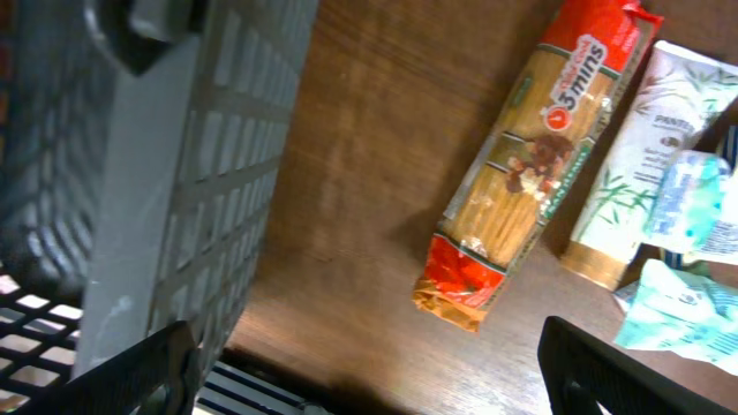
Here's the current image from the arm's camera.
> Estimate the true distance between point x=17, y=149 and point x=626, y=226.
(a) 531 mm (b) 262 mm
(a) 531 mm
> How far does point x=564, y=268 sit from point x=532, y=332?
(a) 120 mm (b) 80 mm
(b) 80 mm
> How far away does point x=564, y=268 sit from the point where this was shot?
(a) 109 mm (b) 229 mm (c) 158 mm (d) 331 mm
(d) 331 mm
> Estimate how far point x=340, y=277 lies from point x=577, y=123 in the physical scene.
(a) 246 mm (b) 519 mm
(a) 246 mm
